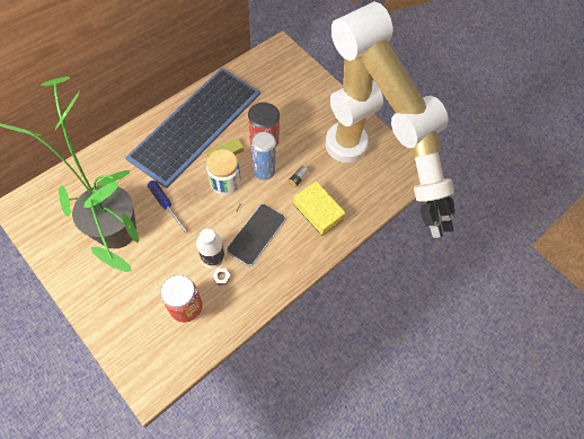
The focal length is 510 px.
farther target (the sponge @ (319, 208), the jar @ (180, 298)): The sponge
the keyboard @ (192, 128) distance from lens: 128 cm
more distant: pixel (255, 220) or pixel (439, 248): Pixel (439, 248)
